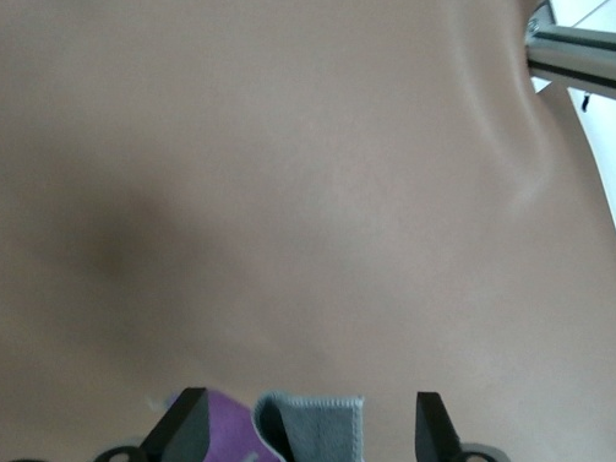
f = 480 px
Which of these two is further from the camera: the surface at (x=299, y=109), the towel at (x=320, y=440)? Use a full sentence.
Measured from the camera, the farther of the surface at (x=299, y=109) and the towel at (x=320, y=440) is the surface at (x=299, y=109).

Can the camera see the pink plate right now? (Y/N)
N

